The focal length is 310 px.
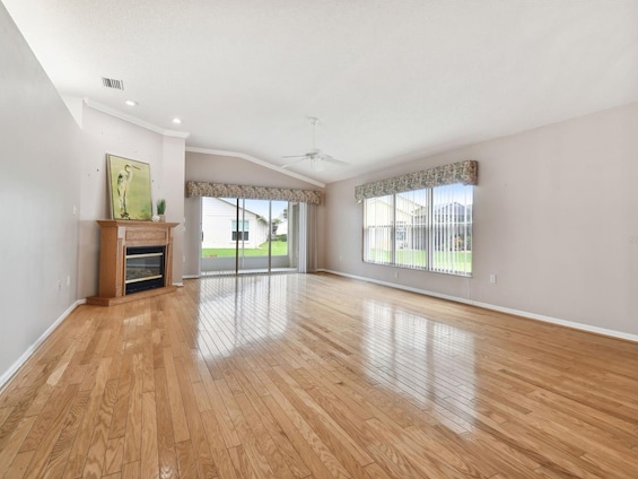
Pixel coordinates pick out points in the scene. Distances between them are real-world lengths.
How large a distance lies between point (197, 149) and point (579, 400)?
7646mm

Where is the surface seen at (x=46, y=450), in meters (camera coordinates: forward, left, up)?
(1.51, 1.36, -1.05)

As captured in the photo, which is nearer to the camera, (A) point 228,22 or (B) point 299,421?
(B) point 299,421

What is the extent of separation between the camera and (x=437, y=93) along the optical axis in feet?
12.7

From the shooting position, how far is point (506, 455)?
161cm

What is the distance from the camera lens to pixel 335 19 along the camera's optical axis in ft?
9.23

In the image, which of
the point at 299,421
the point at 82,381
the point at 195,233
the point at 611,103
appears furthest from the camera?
the point at 195,233

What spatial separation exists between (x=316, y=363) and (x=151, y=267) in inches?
162

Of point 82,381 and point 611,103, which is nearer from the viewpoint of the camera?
point 82,381

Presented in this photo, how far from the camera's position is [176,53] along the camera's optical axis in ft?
11.2

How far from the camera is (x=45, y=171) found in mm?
2984

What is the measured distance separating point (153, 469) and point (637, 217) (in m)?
4.95

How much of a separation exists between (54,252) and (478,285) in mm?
5828

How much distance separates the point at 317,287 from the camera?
657 cm

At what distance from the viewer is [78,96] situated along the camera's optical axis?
4493 mm

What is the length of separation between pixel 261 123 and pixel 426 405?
4.97m

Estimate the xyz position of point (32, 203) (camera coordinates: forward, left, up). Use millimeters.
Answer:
(2648, 2510, 311)

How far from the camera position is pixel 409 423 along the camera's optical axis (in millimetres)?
1866

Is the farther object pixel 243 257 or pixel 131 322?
pixel 243 257

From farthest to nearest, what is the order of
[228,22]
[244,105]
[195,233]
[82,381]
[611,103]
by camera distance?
[195,233] → [244,105] → [611,103] → [228,22] → [82,381]

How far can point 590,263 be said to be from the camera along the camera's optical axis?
3.93 m

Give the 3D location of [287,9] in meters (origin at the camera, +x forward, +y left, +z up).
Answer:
(2.73, 0.28, 2.01)

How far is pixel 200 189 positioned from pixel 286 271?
3212 millimetres
